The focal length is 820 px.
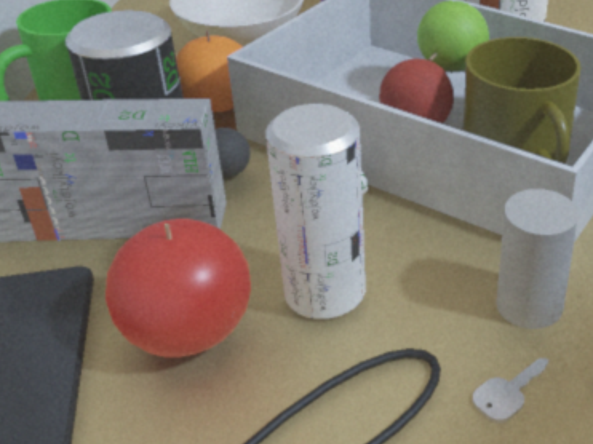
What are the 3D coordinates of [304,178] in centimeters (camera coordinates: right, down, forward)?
(0.5, -2.5, 46.2)

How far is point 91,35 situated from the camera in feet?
2.062

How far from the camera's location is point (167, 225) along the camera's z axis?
0.485 meters

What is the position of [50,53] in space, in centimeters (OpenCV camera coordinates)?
(-19.0, -13.4, 68.5)

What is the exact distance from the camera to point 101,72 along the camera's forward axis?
2.027ft

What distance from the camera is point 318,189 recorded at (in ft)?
1.529

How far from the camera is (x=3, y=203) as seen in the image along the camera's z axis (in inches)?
23.75

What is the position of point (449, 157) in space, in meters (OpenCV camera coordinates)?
(0.109, -0.046, 0.574)

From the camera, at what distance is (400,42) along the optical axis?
0.796m

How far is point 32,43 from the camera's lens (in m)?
0.685

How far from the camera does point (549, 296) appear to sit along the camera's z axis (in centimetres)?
49.3

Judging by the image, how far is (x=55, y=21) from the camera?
0.735m
